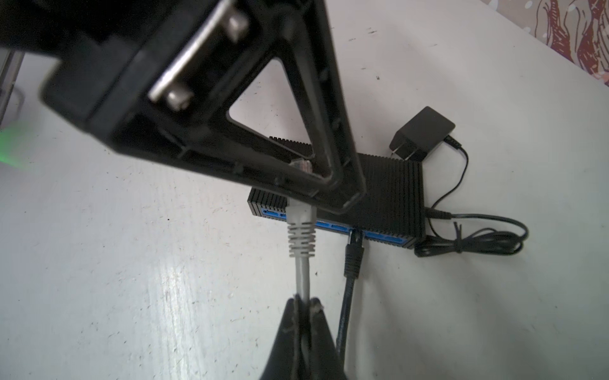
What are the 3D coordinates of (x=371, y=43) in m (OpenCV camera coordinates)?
(0.100, -0.195, 0.312)

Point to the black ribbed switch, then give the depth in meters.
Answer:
(389,187), 0.178 meters

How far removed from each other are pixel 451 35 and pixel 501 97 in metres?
0.125

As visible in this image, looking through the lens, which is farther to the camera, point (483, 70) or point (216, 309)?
point (483, 70)

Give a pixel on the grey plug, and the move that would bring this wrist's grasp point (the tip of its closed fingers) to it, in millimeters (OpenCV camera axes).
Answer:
(300, 223), offset (0, -35, 3)

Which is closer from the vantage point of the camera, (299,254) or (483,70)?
(299,254)

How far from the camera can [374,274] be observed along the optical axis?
172 mm

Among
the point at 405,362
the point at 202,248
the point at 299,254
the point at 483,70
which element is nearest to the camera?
the point at 299,254

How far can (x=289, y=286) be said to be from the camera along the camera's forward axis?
0.554 ft

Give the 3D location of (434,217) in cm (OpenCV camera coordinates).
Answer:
(10.9, 2.4, 17.7)

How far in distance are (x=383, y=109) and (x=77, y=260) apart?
328 mm

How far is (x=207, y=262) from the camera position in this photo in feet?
0.582

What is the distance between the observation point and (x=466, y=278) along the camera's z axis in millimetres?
170

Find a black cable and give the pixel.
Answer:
[354, 253]

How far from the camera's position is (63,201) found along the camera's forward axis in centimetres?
20.3

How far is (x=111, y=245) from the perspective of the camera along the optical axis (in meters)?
0.184

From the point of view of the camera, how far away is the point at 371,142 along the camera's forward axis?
232 millimetres

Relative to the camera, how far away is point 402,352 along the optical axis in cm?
14.9

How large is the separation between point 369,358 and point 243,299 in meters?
0.099

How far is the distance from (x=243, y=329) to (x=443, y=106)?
0.976 feet
